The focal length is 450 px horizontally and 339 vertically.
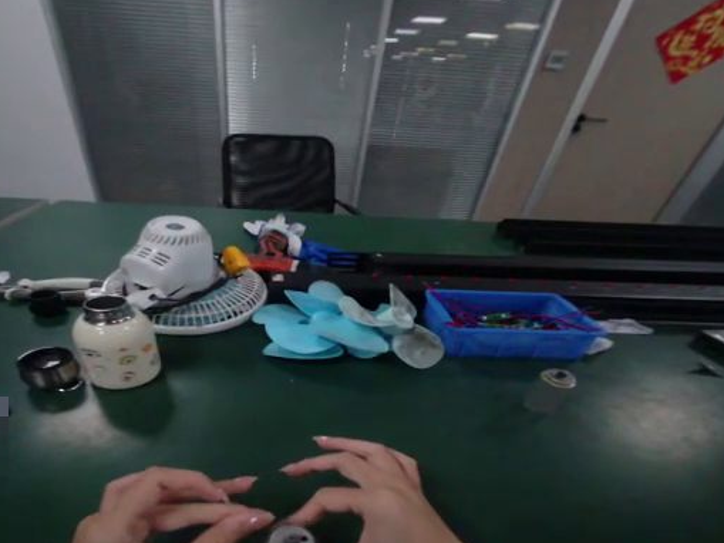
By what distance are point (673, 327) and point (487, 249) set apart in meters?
0.43

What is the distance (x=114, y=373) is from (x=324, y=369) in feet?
0.74

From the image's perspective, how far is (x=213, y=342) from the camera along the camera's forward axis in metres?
0.53

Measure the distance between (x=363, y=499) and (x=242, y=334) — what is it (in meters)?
0.36

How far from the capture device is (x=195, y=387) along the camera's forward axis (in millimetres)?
445

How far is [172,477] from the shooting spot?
0.675 ft

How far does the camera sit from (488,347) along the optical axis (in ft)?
1.86

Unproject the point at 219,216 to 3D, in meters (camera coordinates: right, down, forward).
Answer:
(-0.503, -0.252, 1.585)

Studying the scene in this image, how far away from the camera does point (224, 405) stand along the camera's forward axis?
0.42m

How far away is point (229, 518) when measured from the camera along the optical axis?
217 millimetres

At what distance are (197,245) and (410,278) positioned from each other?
31.6cm

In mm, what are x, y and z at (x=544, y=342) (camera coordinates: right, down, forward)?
(225, 120, 576)

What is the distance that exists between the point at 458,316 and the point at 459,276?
109 mm

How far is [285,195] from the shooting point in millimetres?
1797

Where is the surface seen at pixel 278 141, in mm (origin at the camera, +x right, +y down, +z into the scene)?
(-313, -617, 1732)

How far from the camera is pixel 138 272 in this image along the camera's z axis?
50.0 centimetres

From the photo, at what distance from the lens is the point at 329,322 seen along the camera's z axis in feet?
1.77
